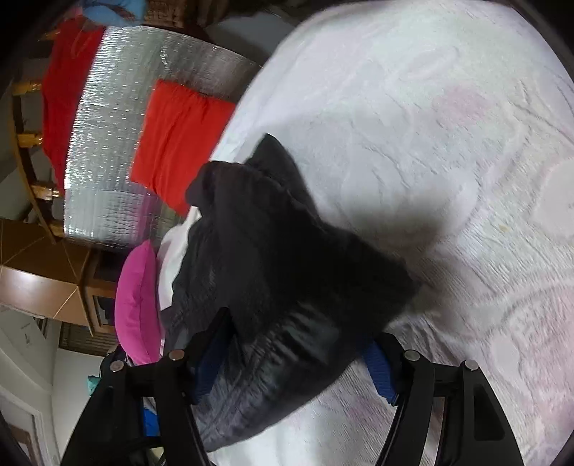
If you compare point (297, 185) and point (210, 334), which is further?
point (297, 185)

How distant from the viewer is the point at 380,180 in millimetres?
115

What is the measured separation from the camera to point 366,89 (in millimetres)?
126

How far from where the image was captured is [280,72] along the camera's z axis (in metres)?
0.263

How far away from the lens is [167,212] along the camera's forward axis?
2.753 feet

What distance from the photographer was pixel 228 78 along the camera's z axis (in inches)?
21.64

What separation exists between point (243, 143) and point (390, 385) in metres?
0.337

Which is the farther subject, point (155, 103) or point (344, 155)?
point (155, 103)

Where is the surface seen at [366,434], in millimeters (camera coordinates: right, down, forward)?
(43, 105, 88)

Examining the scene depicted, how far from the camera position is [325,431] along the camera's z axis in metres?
0.109

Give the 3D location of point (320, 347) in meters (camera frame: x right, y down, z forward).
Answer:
(0.014, 0.044, 0.093)

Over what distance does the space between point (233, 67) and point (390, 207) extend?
768 millimetres

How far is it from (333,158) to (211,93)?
0.702m

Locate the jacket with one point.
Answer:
[287, 272]

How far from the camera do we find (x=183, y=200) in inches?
23.19

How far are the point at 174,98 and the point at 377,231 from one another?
709 millimetres

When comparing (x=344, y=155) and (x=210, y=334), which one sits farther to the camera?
(x=344, y=155)

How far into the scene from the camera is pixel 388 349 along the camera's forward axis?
0.077 metres
